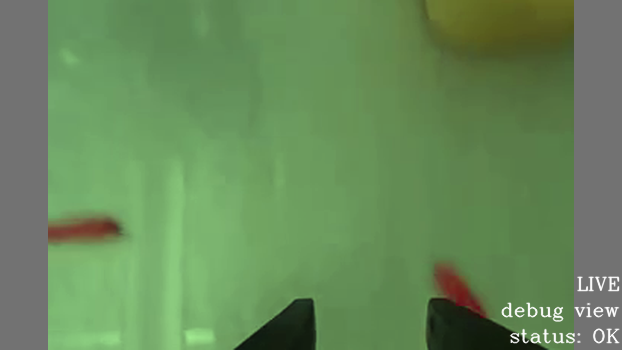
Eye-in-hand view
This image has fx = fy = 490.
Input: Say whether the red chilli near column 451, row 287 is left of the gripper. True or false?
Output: False.
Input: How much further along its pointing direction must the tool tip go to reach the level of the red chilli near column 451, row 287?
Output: 176 millimetres.
